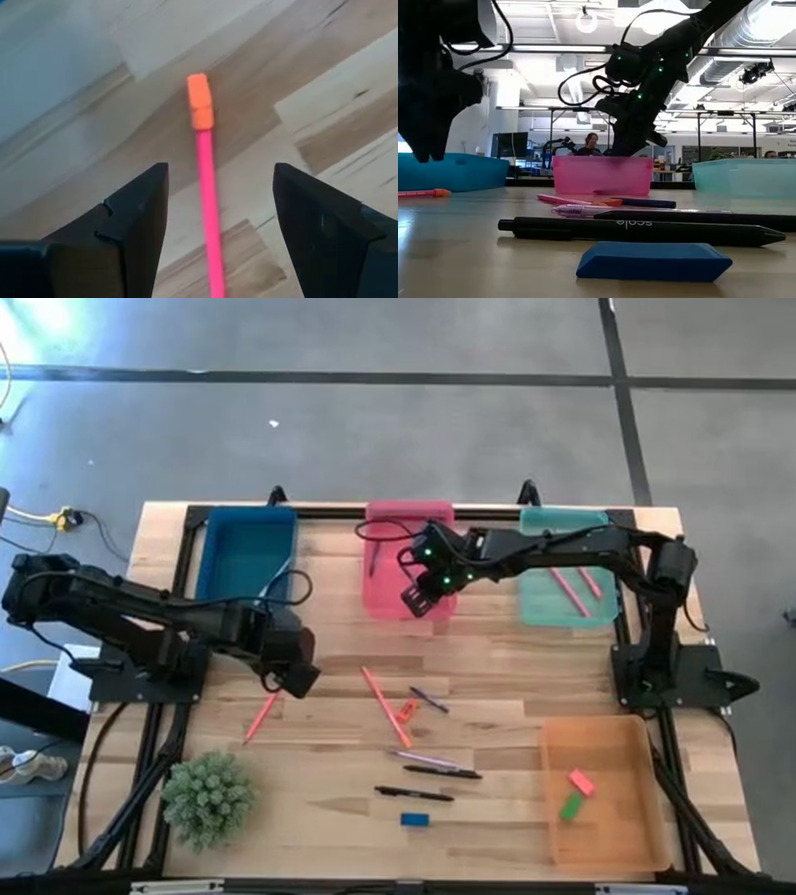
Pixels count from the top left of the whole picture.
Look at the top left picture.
Query: From where this photo was taken, how far away is the pink pencil at <205, 190>? Use a full sentence.
Result: From the lens, the pink pencil at <205, 190> is about 0.154 m away.
Query: Shift needed to aim at the pink pencil at <205, 190>, excluding any forward motion? Use a full sentence.
Result: Relative to where the gripper currently aims, the pink pencil at <205, 190> lies 0.006 m to the left and 0.027 m down.
